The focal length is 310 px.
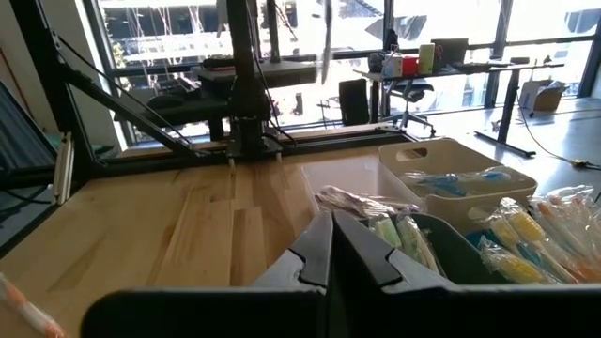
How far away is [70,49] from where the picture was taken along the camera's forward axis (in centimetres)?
59.4

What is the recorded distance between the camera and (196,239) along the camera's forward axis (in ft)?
1.412

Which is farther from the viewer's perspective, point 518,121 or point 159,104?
point 518,121

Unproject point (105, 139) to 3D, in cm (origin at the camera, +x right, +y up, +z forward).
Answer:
(-212.3, 30.1, 317.0)

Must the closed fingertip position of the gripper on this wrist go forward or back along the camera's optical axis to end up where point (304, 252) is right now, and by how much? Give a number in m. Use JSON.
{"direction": "back", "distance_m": 0.037}

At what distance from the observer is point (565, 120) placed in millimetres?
3560

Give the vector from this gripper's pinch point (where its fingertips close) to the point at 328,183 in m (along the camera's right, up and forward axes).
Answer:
(0.025, -0.007, 0.388)

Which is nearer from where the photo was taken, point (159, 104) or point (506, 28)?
point (159, 104)

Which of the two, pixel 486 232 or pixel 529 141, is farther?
pixel 529 141

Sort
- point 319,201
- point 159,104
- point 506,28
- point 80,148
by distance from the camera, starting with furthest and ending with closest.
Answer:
point 506,28
point 159,104
point 80,148
point 319,201

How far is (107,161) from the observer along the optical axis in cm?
68.3

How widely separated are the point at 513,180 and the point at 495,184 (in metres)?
0.021

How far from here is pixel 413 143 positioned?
20.43 inches

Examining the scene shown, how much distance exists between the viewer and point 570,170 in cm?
239.4

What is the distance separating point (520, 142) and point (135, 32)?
401.1 centimetres

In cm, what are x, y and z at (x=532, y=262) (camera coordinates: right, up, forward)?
(18.4, -7.7, 24.5)

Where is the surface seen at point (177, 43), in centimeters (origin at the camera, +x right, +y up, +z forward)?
(-134.0, 128.3, 310.7)

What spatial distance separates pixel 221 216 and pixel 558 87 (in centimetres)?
448.6

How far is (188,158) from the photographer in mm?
682

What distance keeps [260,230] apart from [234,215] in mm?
64

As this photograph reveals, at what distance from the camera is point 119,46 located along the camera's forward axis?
305.0 centimetres

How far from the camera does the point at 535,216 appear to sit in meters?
0.289

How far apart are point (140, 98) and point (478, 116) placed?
12.253ft

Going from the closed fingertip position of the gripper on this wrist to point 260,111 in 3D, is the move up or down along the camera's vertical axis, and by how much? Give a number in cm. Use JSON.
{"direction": "up", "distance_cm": 14.1}

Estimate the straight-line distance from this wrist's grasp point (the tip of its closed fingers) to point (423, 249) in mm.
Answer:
191

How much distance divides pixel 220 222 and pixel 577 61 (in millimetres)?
5014

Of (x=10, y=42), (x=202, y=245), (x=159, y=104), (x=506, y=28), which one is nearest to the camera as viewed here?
(x=202, y=245)
